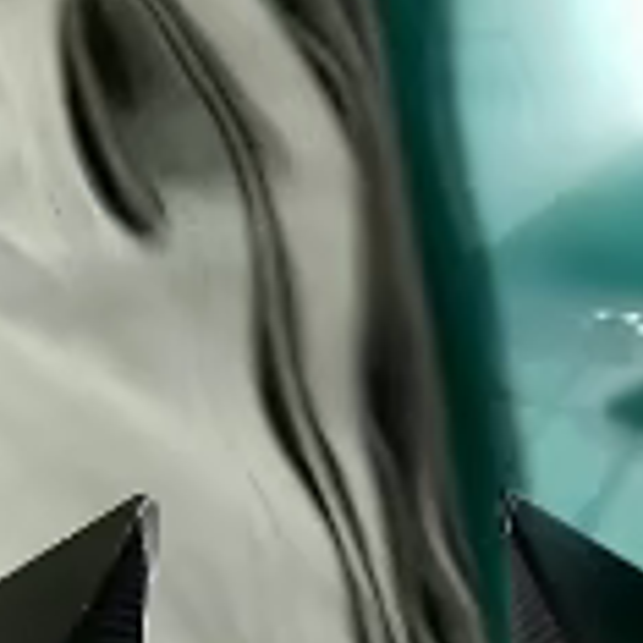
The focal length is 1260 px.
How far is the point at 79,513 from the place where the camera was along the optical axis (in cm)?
25.0

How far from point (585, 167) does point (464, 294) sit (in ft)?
0.095

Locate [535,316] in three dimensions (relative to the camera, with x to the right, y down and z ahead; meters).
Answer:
(0.031, -0.001, 0.184)

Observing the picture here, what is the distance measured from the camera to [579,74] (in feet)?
0.539

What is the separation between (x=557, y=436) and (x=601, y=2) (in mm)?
65

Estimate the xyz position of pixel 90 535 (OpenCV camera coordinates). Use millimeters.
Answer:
(-28, 26, 149)

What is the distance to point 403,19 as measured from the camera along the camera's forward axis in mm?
175

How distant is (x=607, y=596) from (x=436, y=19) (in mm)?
82

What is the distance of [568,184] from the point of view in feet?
0.564

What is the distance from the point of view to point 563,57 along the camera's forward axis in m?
0.165

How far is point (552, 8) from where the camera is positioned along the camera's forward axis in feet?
0.533

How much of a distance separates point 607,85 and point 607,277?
27mm

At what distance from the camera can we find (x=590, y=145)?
0.550 feet

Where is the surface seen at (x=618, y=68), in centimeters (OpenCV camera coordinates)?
(3.7, -3.2, 16.1)

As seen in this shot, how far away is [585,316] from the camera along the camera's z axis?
18.0 centimetres

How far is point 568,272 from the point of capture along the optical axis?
0.178 meters
